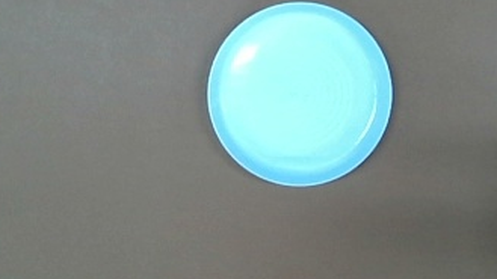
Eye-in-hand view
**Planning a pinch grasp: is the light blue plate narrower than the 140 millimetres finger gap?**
No.

